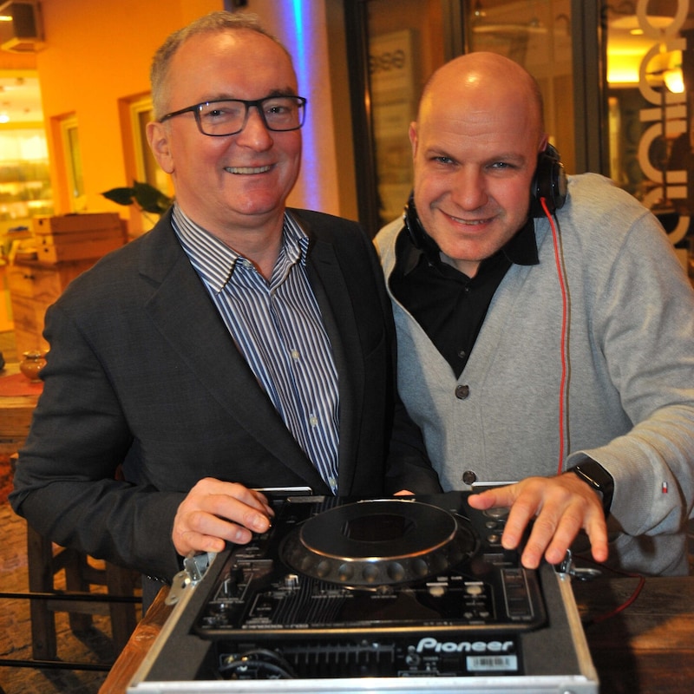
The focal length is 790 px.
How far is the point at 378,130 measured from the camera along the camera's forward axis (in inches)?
219

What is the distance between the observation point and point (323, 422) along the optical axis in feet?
4.71

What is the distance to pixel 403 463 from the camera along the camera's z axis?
1.55m

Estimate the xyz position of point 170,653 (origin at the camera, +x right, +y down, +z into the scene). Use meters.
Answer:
(-0.15, 0.26, 0.67)

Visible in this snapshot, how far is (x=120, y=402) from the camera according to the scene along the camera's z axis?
132 centimetres

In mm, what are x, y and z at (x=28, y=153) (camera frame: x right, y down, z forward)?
(-3935, -2393, 9711)

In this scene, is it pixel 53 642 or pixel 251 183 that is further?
pixel 53 642

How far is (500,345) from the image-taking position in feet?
4.95

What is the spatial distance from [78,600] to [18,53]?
8.08m

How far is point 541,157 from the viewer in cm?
152

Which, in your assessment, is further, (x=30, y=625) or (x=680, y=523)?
(x=30, y=625)

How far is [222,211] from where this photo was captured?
1.43 meters

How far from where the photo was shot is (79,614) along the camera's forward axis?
3.06m

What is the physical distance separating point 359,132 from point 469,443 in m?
4.37

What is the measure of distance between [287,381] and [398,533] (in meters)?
0.64

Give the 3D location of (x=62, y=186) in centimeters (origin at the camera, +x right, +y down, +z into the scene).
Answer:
(-330, -185, 910)

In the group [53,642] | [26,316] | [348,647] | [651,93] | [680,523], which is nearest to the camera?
[348,647]

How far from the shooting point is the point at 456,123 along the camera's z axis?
1.46 metres

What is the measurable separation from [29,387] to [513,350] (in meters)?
1.84

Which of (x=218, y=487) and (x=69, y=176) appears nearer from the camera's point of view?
(x=218, y=487)

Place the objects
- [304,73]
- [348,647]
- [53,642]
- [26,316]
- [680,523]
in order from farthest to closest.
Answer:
1. [26,316]
2. [304,73]
3. [53,642]
4. [680,523]
5. [348,647]

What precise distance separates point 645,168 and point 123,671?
13.0 ft

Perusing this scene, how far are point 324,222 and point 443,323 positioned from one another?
1.12ft
